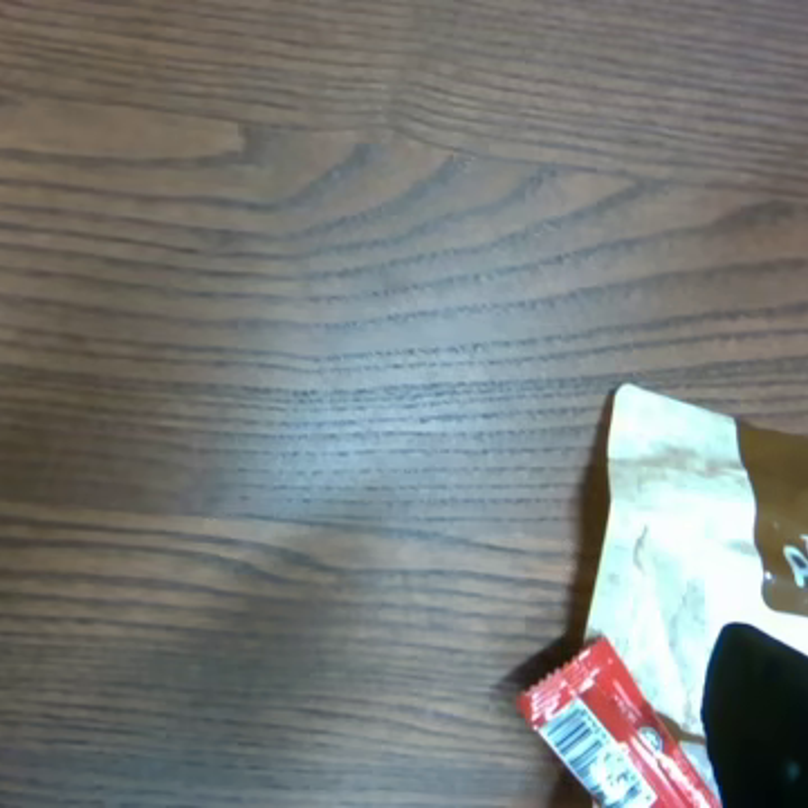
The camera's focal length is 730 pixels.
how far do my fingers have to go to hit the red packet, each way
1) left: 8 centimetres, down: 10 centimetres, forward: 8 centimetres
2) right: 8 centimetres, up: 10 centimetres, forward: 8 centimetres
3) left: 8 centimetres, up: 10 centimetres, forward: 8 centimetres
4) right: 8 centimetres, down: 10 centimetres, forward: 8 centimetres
4) right: 8 centimetres, down: 10 centimetres, forward: 8 centimetres
